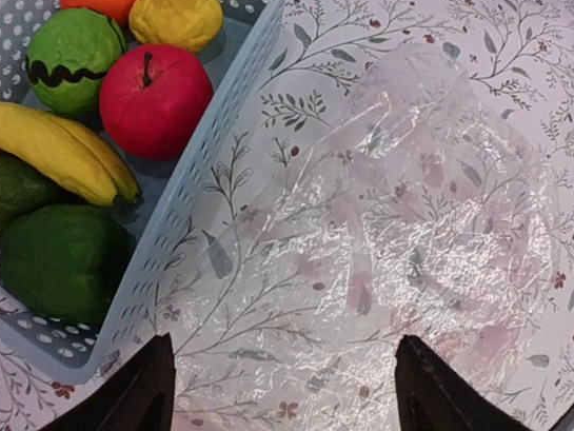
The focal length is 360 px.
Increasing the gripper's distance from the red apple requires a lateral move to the right.
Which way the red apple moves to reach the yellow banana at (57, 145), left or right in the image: left.
